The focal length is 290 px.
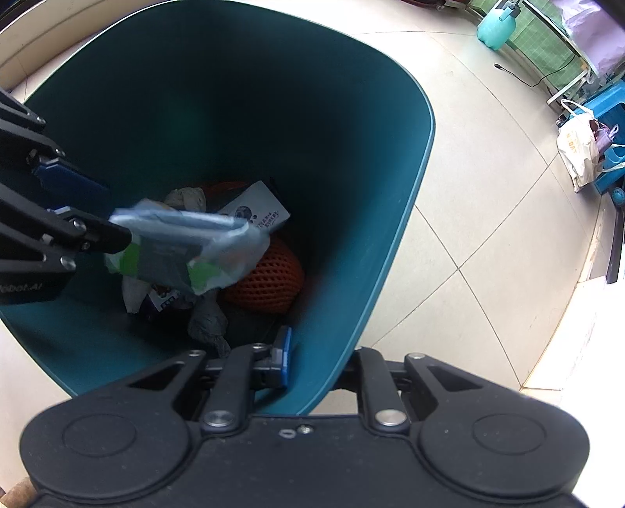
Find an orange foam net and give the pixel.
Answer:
(269, 281)

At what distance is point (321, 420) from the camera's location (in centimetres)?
5.7

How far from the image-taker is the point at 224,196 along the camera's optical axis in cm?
27.3

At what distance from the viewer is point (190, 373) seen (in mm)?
72

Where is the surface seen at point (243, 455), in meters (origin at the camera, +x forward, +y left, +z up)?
(0.045, 0.013, -0.036)

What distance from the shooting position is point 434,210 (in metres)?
0.425

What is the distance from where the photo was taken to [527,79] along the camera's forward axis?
2.328 ft

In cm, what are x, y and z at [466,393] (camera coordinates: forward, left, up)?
(6.2, -3.9, -3.3)

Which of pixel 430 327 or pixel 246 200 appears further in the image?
pixel 430 327

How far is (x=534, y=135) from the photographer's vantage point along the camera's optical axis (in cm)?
58.7

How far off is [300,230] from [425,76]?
0.515 m

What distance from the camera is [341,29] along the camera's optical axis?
1.717ft

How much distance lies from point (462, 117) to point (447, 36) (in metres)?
0.427

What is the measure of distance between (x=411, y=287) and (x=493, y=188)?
291 millimetres

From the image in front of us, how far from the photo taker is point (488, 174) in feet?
1.577

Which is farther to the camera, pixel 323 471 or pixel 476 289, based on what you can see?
pixel 476 289

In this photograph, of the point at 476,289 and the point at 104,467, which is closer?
the point at 104,467

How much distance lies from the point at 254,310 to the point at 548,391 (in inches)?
17.43
